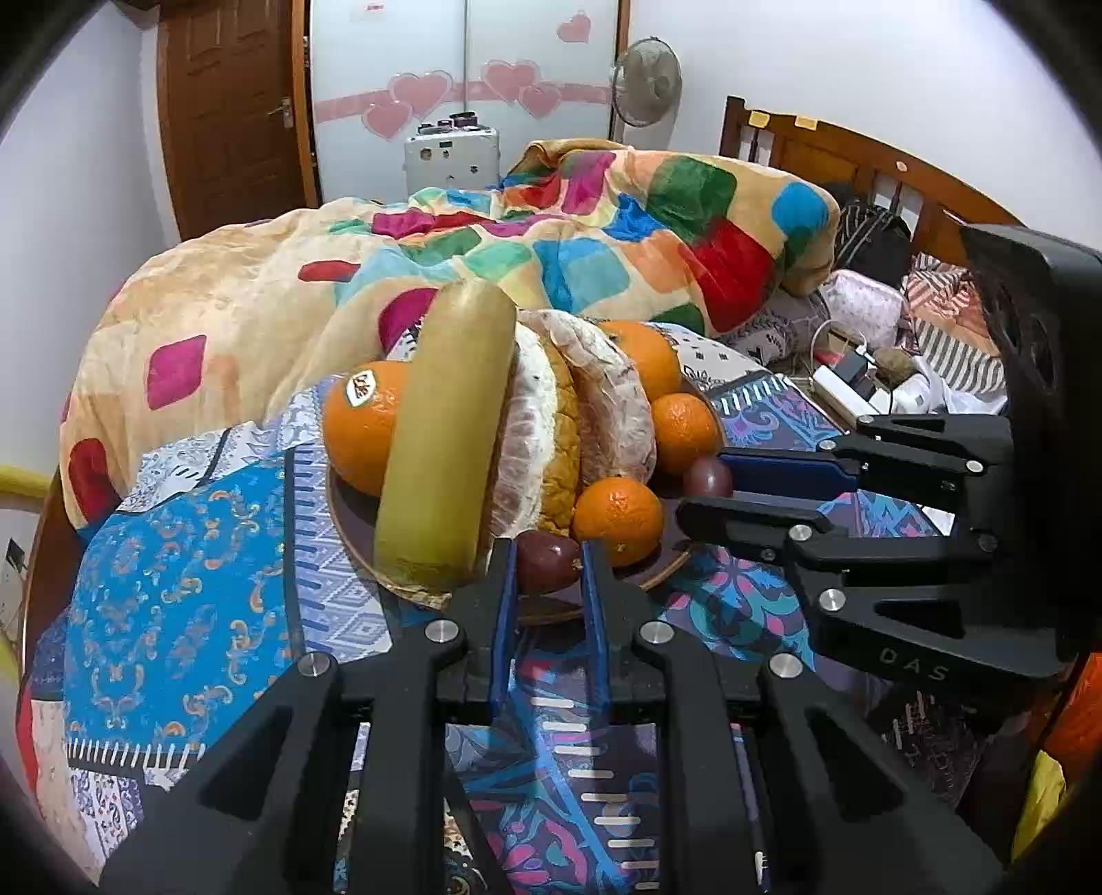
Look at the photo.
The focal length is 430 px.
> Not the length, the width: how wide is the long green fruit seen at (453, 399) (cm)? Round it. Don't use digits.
three centimetres
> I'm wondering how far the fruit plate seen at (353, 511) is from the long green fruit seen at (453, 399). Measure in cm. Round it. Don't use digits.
eight centimetres
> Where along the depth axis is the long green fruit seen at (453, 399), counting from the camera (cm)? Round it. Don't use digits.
thirteen centimetres
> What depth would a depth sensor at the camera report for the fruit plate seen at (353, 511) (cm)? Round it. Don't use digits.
seventeen centimetres
